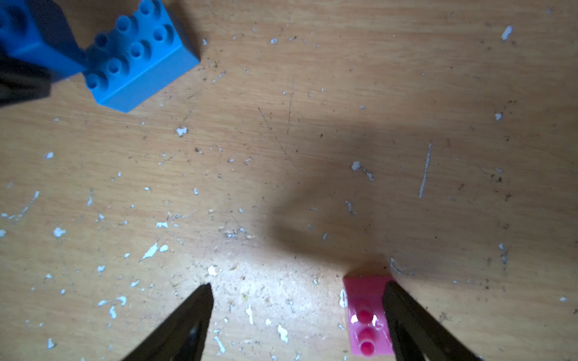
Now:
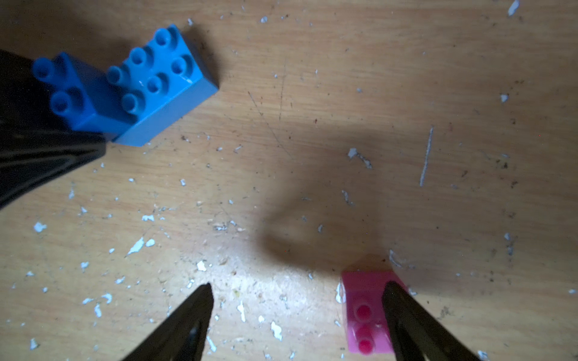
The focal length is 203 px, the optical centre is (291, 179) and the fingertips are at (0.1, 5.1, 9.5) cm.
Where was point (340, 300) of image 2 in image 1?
[343, 304]
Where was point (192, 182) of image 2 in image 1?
[204, 191]
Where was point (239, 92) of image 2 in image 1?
[250, 108]
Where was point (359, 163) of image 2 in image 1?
[362, 176]
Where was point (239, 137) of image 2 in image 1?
[249, 149]
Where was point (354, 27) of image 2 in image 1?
[358, 49]
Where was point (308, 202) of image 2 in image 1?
[314, 211]
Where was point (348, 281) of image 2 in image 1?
[350, 286]
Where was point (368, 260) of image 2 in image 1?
[370, 267]
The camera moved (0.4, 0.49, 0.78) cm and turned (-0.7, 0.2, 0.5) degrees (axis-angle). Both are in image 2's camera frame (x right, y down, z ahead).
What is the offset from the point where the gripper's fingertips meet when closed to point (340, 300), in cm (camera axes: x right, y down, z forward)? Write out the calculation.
Match in image 1: (343, 304)
Lens distortion: small
Without the rotation = (343, 304) rotated by (0.7, -0.2, -0.5) degrees = (343, 300)
Parallax in x = 343 - 340 = 3 px, too small to triangulate
Estimated depth ≈ 12.3 cm
Right of the camera ≈ 3.0 cm
Down from the camera ≈ 6.9 cm
Offset = (right, down, depth) - fingertips = (3.0, 6.9, 12.3) - (0.1, 5.1, 9.5) = (2.9, 1.8, 2.8) cm
Between the fingers? no
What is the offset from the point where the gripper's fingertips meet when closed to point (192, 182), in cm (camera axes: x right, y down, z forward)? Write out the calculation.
Match in image 1: (204, 191)
Lens distortion: small
Without the rotation = (204, 191) rotated by (0.7, -0.2, -0.5) degrees = (203, 189)
Parallax in x = 203 - 192 = 11 px
Pixels from centre = 203 - 291 = -88 px
Depth = (focal length * move right - pixels from centre * move ahead) / parallax = (203 * 0.4 - (-88) * 0.78) / 11 = (81.2 - (-68.64)) / 11 = 149.84 / 11 = 13.6 cm
Right of the camera = (x - centre x) * depth / focal length = (192 - 291) * 13.6 / 203 = -6.6 cm
Down from the camera = (y - centre y) * depth / focal length = (182 - 179) * 13.6 / 203 = 0.2 cm
Offset = (right, down, depth) - fingertips = (-6.6, 0.2, 13.6) - (0.1, 5.1, 9.5) = (-6.7, -4.9, 4.1) cm
Between the fingers? no
